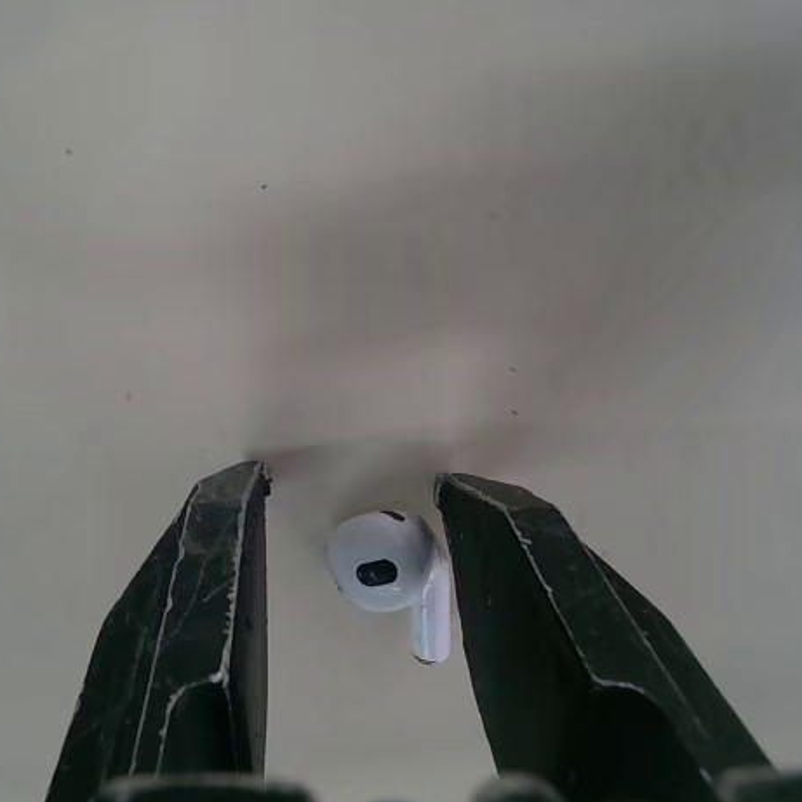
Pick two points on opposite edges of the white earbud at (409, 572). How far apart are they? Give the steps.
Physical size ≈ 1.5 cm
Endpoints: (376, 611), (436, 541)
Apparent size = √((436 − 376)² + (611 − 541)²) = 92 px
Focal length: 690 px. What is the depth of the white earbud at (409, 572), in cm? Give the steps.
Depth = focal length × physical size ÷ apparent size = 690 × 1.5 ÷ 92 = 11.2 cm
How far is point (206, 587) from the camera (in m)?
0.068
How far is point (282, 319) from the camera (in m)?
0.099
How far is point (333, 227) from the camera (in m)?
0.091
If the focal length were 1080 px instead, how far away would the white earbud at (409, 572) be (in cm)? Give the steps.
Depth = focal length × physical size ÷ apparent size = 1080 × 1.5 ÷ 92 = 17.6 cm
